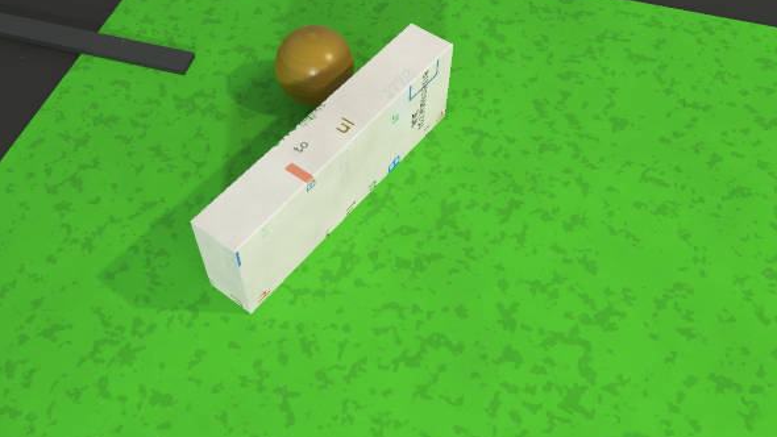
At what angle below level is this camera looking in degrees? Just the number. 54
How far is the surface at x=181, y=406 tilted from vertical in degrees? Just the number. 90
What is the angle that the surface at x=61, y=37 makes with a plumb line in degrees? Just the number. 88
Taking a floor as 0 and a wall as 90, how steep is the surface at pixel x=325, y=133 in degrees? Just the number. 0
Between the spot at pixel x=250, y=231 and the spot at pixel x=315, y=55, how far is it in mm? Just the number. 121
